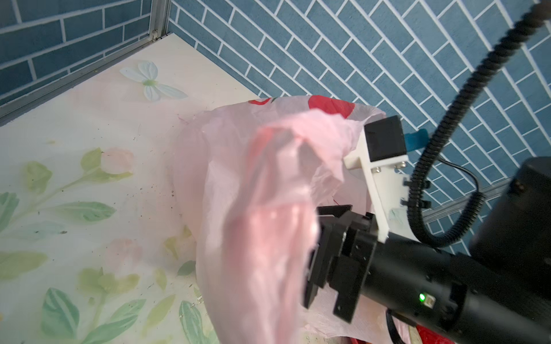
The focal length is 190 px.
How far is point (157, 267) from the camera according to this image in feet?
0.821

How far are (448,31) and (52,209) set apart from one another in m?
0.804

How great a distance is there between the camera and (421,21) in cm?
45.2

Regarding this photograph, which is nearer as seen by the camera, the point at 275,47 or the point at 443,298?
the point at 443,298

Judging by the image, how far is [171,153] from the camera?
34.2cm

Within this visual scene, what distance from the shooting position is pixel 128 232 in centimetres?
25.1

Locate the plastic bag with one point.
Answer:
(227, 167)

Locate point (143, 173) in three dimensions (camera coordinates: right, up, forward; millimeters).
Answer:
(-193, 21, 299)

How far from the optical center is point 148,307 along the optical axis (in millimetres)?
226

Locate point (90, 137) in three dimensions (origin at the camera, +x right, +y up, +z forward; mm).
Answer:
(-261, 70, 283)

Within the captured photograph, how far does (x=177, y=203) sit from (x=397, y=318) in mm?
296

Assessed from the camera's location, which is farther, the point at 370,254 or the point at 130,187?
the point at 130,187

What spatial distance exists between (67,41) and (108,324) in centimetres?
43.1

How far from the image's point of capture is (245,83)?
618 mm

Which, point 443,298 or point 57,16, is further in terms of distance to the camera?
point 57,16

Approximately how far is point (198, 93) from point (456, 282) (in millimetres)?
516

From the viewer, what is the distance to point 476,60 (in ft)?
1.594

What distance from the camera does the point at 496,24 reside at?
437 mm
